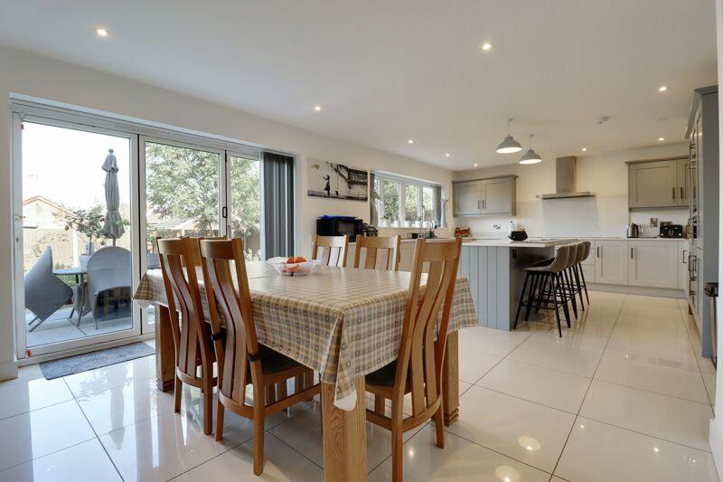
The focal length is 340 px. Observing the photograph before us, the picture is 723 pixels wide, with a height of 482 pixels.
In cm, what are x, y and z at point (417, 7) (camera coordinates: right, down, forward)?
(35, -147, 215)

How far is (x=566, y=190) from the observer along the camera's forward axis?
21.0ft

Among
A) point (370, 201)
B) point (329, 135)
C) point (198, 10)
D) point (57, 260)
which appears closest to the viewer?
point (198, 10)

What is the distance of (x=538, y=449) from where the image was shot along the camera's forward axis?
5.35 feet

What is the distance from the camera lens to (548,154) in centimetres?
625

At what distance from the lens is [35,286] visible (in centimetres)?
292

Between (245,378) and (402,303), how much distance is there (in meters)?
0.81

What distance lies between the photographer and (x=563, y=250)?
344 centimetres

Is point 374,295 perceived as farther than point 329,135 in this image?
No

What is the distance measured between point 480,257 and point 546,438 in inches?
88.7

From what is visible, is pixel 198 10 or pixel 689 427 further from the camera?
pixel 198 10

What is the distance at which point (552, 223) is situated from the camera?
6820 millimetres

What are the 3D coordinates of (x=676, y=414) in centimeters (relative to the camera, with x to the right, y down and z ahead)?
(177, 98, 193)

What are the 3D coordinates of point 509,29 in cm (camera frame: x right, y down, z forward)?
(103, -147, 239)

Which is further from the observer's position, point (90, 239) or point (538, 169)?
point (538, 169)

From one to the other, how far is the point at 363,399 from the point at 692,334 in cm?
394

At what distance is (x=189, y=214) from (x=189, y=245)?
2384 millimetres

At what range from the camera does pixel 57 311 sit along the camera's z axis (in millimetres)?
3039

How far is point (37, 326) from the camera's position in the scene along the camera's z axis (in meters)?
2.94

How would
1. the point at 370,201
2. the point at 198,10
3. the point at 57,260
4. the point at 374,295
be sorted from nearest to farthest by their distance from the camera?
the point at 374,295 → the point at 198,10 → the point at 57,260 → the point at 370,201

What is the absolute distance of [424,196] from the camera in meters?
7.50

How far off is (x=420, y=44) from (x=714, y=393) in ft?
10.0

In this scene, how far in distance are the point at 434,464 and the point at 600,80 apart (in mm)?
3543
